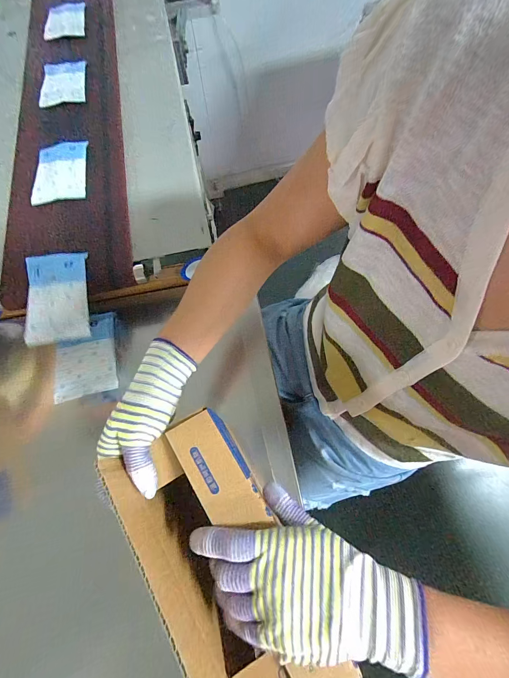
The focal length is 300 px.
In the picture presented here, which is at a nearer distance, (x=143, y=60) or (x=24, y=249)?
(x=24, y=249)

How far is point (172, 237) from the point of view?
512 mm

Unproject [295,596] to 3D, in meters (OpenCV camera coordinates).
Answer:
(0.030, 0.187, 0.220)

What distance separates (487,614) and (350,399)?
21.4cm

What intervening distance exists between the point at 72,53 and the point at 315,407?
3.246 ft

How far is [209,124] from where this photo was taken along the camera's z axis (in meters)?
1.404

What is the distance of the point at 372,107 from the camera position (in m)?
0.209

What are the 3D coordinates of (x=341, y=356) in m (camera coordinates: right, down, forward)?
(0.112, 0.022, 0.389)

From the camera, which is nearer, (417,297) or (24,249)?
(417,297)

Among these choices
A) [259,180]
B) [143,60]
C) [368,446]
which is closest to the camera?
[368,446]

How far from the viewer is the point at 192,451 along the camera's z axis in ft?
0.913

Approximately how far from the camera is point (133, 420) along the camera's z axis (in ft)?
0.899

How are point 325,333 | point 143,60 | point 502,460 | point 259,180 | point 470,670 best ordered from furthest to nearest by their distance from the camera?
point 259,180 > point 143,60 > point 325,333 > point 502,460 > point 470,670

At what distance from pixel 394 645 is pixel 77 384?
445 millimetres

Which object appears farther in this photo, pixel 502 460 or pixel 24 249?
pixel 24 249

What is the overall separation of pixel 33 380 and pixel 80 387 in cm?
40.6

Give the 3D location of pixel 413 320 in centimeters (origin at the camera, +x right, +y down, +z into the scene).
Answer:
(14.3, -1.7, 27.3)

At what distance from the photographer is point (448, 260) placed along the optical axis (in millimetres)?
220

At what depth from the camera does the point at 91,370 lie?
44.8 cm

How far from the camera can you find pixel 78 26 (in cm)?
68.3

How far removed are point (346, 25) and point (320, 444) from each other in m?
1.673

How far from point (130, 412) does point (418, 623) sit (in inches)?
10.63

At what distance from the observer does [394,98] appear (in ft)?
0.645
